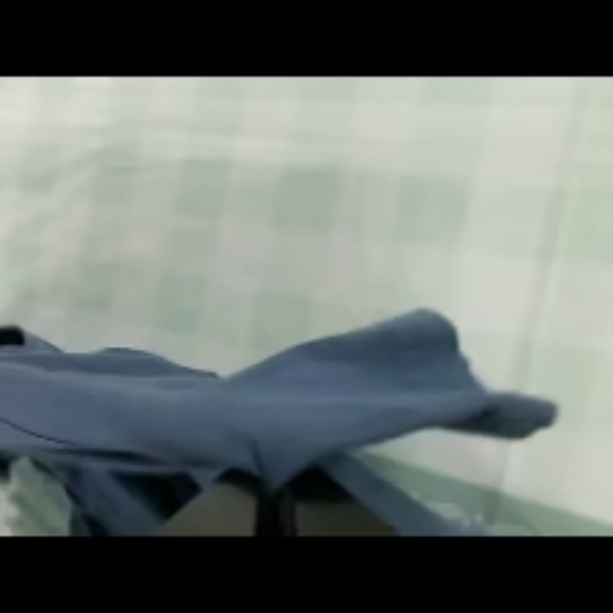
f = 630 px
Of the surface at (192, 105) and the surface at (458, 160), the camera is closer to the surface at (458, 160).
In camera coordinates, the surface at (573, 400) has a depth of 32.9 cm.
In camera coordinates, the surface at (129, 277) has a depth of 47.2 cm.
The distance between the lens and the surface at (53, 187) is 51.4 cm.
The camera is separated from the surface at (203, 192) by 44.5 cm.
